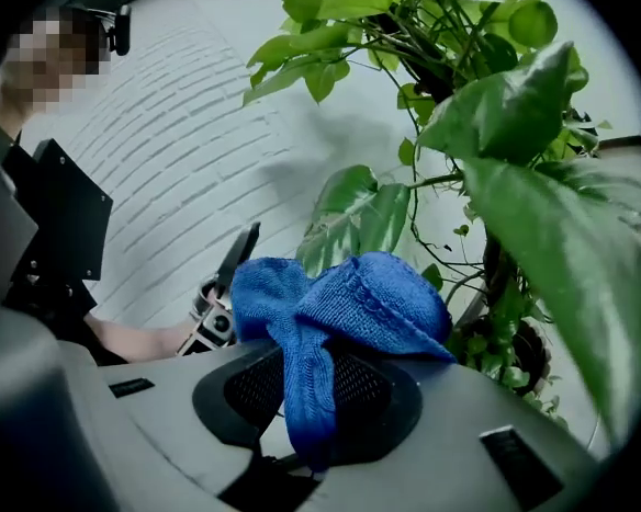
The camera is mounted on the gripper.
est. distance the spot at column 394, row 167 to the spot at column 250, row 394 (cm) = 72.2
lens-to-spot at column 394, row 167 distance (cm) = 56.8
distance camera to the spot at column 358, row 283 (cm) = 8.5
